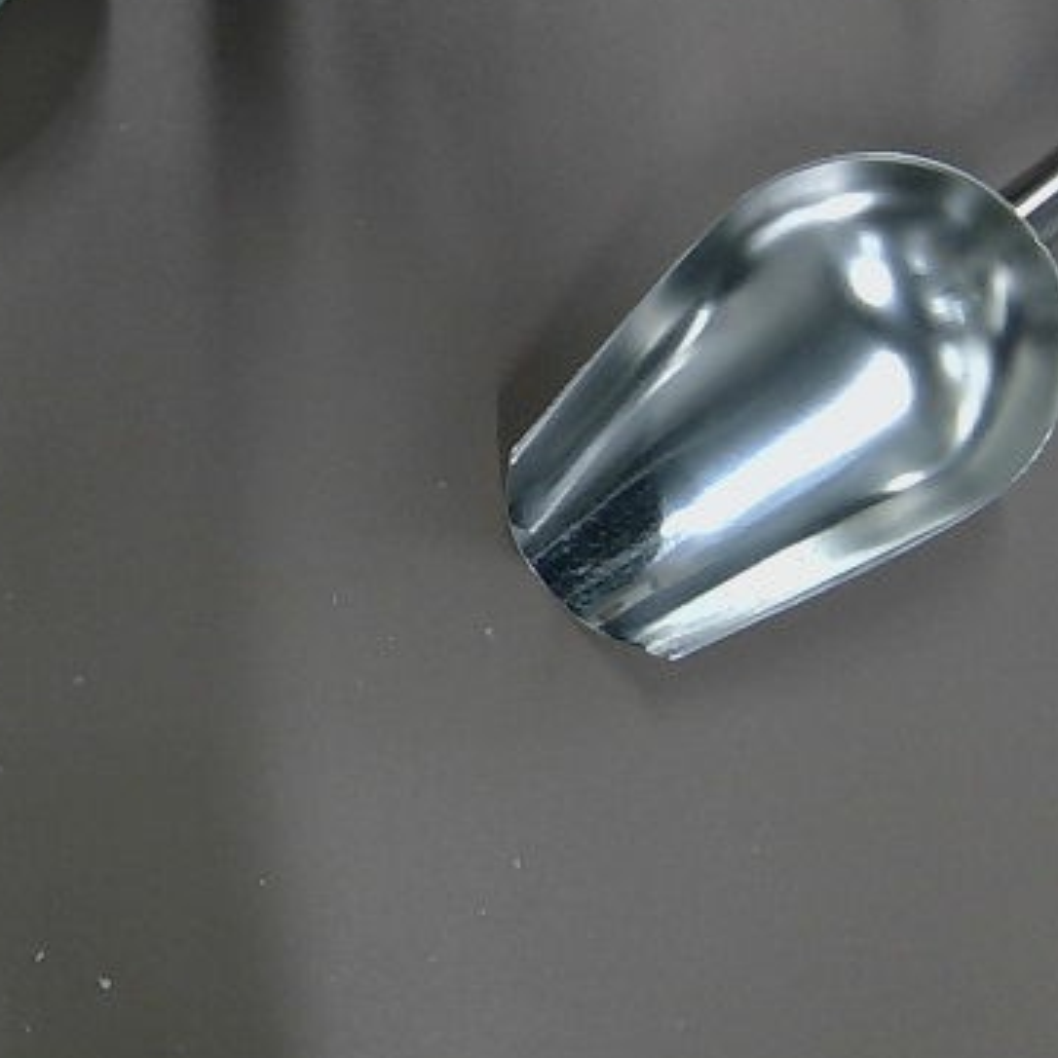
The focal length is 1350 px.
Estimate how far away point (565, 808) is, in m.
0.370
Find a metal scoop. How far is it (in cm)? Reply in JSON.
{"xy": [802, 404], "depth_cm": 35.0}
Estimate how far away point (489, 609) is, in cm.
37.4
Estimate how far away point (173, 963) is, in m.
0.370
